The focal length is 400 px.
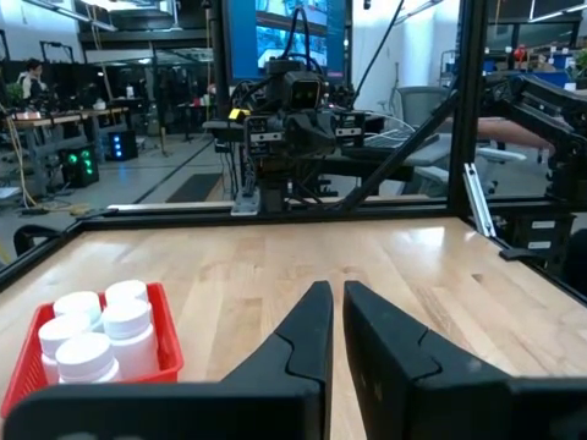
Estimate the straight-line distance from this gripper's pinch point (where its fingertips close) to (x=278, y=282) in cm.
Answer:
42.3

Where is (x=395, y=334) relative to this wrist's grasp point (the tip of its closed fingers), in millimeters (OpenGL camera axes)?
(7, 0, 38)

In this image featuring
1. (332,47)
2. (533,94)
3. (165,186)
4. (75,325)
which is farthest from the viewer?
(165,186)

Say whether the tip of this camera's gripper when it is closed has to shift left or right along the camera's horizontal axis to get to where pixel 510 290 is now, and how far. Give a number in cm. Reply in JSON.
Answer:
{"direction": "right", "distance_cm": 25.8}

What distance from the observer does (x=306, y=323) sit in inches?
3.03

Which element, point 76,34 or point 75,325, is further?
point 76,34

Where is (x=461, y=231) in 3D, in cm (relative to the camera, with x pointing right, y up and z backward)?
(29.5, -2.0, -68.8)

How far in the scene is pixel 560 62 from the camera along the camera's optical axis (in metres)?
4.048

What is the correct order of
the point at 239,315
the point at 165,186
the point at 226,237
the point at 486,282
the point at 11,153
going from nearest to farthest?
the point at 239,315, the point at 486,282, the point at 226,237, the point at 165,186, the point at 11,153

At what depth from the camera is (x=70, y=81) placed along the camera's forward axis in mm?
4134

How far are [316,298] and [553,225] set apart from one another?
85.1cm

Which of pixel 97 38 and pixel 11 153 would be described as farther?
pixel 97 38

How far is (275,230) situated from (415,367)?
2.159ft

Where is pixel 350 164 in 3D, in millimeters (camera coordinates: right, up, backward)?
(153, 149, -1065)

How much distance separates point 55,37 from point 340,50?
4222 millimetres

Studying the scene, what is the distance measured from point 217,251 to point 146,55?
4.737 m

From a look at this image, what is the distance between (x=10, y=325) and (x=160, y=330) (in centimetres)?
22.0

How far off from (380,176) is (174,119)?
14.858ft

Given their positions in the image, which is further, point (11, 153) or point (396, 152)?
point (11, 153)

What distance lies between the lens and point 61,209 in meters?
3.321

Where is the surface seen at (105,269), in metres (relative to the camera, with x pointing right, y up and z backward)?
(-0.275, -0.073, -0.582)

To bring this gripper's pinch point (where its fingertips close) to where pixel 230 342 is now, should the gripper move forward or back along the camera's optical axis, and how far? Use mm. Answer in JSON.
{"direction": "forward", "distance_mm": 292}

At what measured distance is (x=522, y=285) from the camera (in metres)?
0.493

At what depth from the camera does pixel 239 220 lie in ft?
2.466

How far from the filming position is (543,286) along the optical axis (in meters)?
0.491

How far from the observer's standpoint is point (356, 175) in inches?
42.28

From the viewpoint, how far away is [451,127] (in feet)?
2.414
